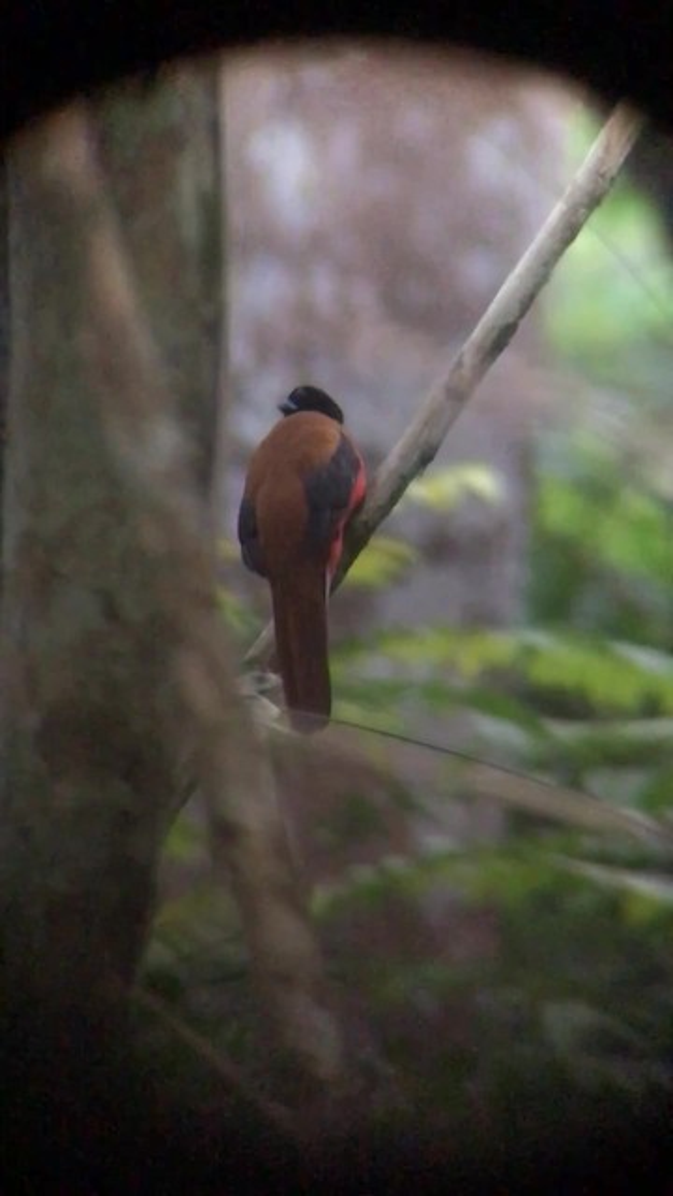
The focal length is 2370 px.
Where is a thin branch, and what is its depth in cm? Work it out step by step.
Location: (485, 341)
Endpoints: (253, 662), (634, 113)
Size in the image = √((634 − 253)² + (662 − 113)²) = 668 px
Actual size ≈ 49.1 cm
Depth = focal length × actual size ÷ size in the image = 2370 × 49.1 ÷ 668 = 174.2 cm
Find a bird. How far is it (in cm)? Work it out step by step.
Location: (301, 539)
Endpoints: (298, 729), (305, 385)
Size in the image = √((305 − 298)² + (729 − 385)²) = 344 px
Actual size ≈ 24.5 cm
Depth = focal length × actual size ÷ size in the image = 2370 × 24.5 ÷ 344 = 168.8 cm
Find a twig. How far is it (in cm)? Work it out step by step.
Location: (197, 628)
Endpoints: (70, 113), (324, 1084)
Size in the image = √((324 − 70)² + (1084 − 113)²) = 1004 px
Actual size ≈ 69.0 cm
Depth = focal length × actual size ÷ size in the image = 2370 × 69.0 ÷ 1004 = 162.9 cm
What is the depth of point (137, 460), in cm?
162.2
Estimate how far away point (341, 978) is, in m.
1.714
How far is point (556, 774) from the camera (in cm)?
184.3
